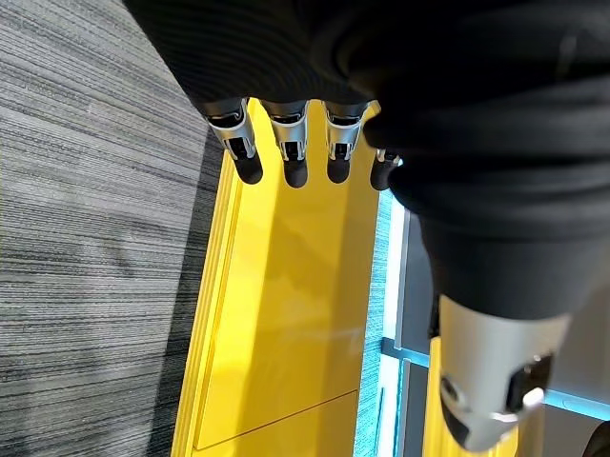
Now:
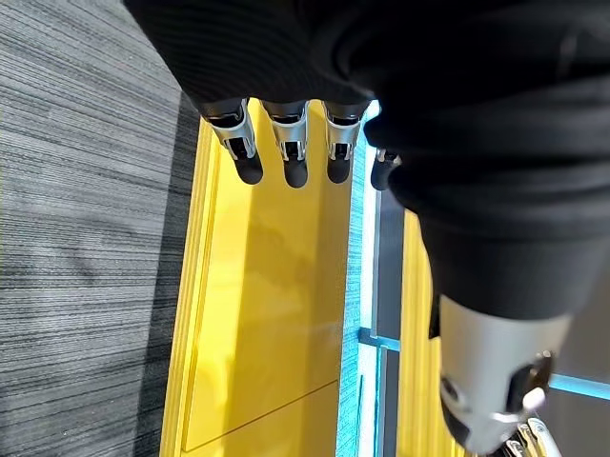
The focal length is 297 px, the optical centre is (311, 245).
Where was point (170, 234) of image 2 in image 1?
[196, 230]
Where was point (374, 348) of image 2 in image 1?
[396, 361]
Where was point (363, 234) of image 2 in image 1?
[390, 241]
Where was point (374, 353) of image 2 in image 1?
[396, 365]
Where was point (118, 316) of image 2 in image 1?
[142, 307]
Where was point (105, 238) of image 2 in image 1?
[134, 230]
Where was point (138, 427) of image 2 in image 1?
[154, 420]
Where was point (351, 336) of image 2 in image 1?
[373, 346]
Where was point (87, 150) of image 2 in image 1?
[122, 144]
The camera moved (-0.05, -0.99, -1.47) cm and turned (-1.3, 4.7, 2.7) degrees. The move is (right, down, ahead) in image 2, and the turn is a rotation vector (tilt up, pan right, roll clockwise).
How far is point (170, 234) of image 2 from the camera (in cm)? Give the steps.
Match in image 1: (196, 230)
Lens distortion: small
With the camera's turn undone = (196, 230) rotated by (1.3, -4.7, -2.7) degrees = (166, 229)
Parallax in y = 229 − 234 = -5 px, too small to triangulate
Depth by eye ≈ 54.9 cm
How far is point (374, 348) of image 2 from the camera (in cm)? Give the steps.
Match in image 1: (396, 361)
Lens distortion: small
With the camera's turn undone = (396, 361) rotated by (1.3, -4.7, -2.7) degrees = (375, 348)
Parallax in x = 375 − 374 = 1 px, too small to triangulate
Depth by eye ≈ 105.5 cm
